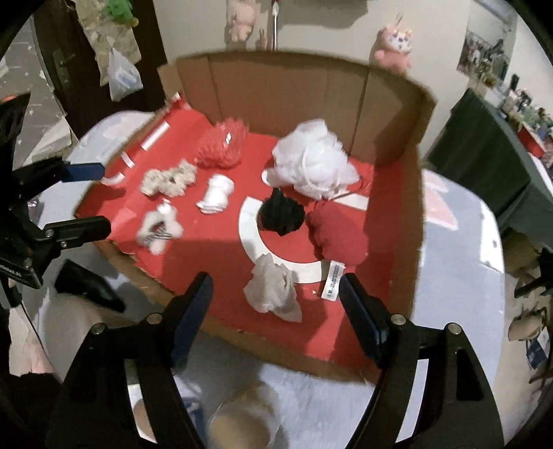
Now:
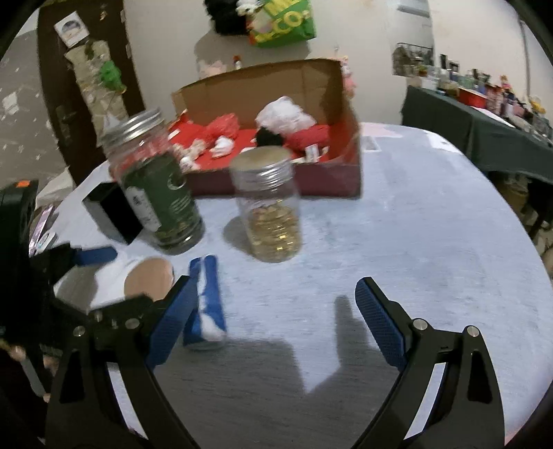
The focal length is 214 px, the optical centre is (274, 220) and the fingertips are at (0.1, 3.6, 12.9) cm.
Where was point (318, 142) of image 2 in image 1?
[348, 264]
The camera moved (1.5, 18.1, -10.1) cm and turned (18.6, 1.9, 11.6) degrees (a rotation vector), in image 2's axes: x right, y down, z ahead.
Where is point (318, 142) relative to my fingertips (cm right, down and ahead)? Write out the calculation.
In image 1: (348, 264)
Lens distortion: small
With the camera's turn undone = (348, 264) rotated by (-18.6, -1.9, -11.6) degrees = (364, 325)
Shift in y = 325 - 142 = 183 px
Pixels from centre = 325 - 220 = 105 px
Depth = (focal length · move down - pixels from centre · move ahead) / shift = (214 · 18.1 - 105 · (-10.1)) / 183 = (3873.4 - (-1060.5)) / 183 = 4933.9 / 183 = 27.0 cm
Right of the camera ≈ 5.9 cm
Down from the camera ≈ -10.4 cm
From the fingertips = (right, down, depth) - fingertips = (5.9, -10.4, 27.0) - (0.1, 3.6, 12.9) = (5.8, -14.0, 14.1) cm
Would the fingertips close on that exact spot? no
